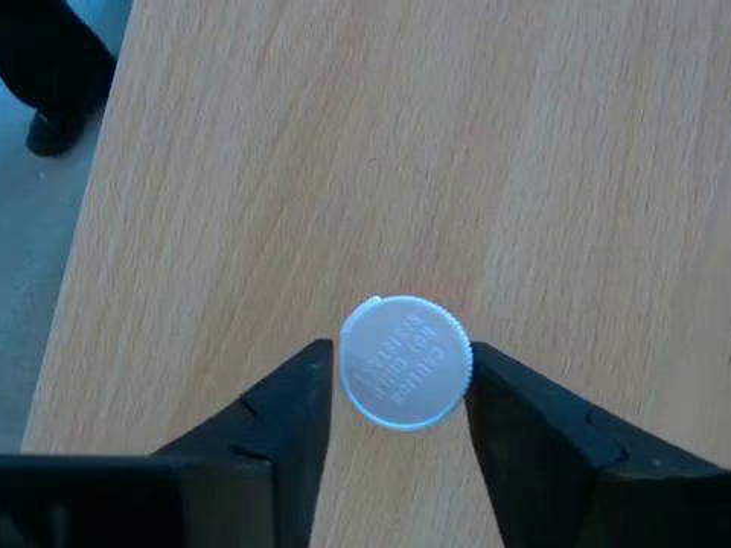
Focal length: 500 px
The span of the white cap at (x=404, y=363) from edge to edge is 1.0 inches.
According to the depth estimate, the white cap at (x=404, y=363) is 3.9 inches from the camera.
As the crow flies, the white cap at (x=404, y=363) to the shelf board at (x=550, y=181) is 3.5 inches.
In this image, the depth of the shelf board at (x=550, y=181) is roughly 6.1 inches.
